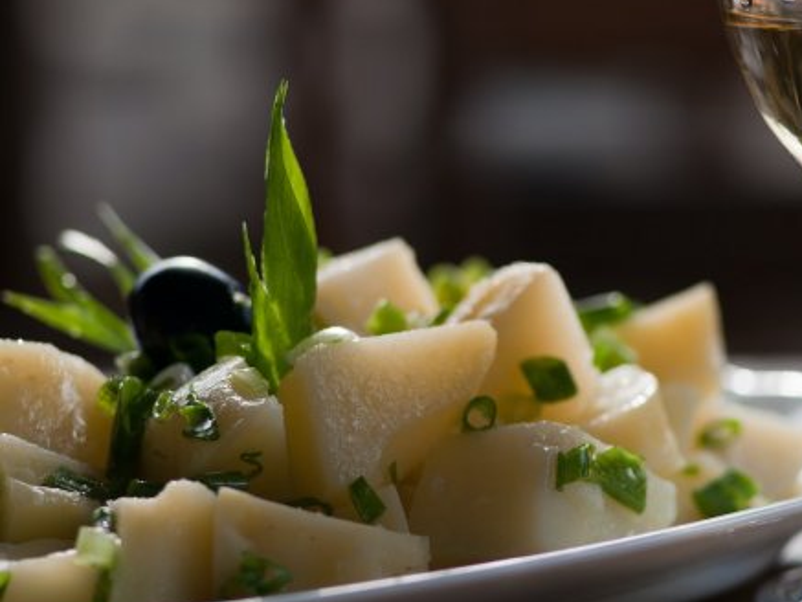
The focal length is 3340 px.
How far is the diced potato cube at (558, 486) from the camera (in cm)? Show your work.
Opposite edges: (408, 524), (671, 482)
Physical span ≈ 4.2 cm
Span in pixels = √((671 − 408)² + (524 − 482)²) = 266 px
Distance = focal length × physical span / span in pixels = 3340 × 4.2 / 266 = 52.7 cm
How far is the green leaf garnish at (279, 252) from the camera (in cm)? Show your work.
Opposite edges: (285, 83), (271, 385)
Physical span ≈ 4.8 cm
Span in pixels = √((285 − 271)² + (385 − 83)²) = 302 px
Distance = focal length × physical span / span in pixels = 3340 × 4.8 / 302 = 53.1 cm
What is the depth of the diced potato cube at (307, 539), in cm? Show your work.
Opposite edges: (213, 543), (427, 543)
Physical span ≈ 3.2 cm
Span in pixels = 427 − 213 = 214 px
Distance = focal length × physical span / span in pixels = 3340 × 3.2 / 214 = 49.9 cm
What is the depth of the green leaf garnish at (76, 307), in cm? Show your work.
Opposite edges: (37, 268), (135, 343)
Physical span ≈ 2.3 cm
Span in pixels = √((135 − 37)² + (343 − 268)²) = 123 px
Distance = focal length × physical span / span in pixels = 3340 × 2.3 / 123 = 62.5 cm
